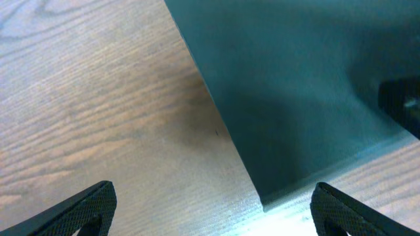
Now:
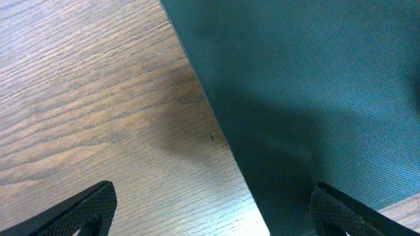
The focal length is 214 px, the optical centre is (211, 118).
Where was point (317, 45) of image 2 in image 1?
[290, 53]
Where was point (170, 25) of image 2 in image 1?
[181, 41]
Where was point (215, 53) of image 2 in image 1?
[217, 60]
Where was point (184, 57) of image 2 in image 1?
[193, 66]
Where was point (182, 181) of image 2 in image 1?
[192, 168]
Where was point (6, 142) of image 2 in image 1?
[45, 140]
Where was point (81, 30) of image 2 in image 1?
[107, 47]
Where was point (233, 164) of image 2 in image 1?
[234, 154]
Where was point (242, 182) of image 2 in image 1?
[242, 168]
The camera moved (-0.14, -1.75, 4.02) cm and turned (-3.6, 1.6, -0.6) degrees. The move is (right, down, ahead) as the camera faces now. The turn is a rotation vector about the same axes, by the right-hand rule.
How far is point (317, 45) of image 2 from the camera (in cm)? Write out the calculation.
In image 1: (290, 53)
Lens distortion: small
Corrected for the turn = (290, 53) rotated by (3.6, -1.6, 0.6) degrees = (286, 40)
Parallax in x = 286 − 317 = -31 px
Pixels from centre = 286 − 211 = 75 px
Depth = (focal length × move right − pixels from centre × move ahead) / parallax = (214 × (-0.14) − 75 × 4.02) / (-31) = (-29.96 − 301.5) / (-31) = -331.46 / (-31) = 10.7 cm
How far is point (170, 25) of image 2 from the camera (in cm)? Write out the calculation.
In image 1: (181, 41)
Lens distortion: small
Corrected for the turn = (181, 41) rotated by (3.6, -1.6, 0.6) degrees = (175, 25)
Parallax in x = 175 − 170 = 5 px, too small to triangulate
Estimated depth ≈ 21.8 cm
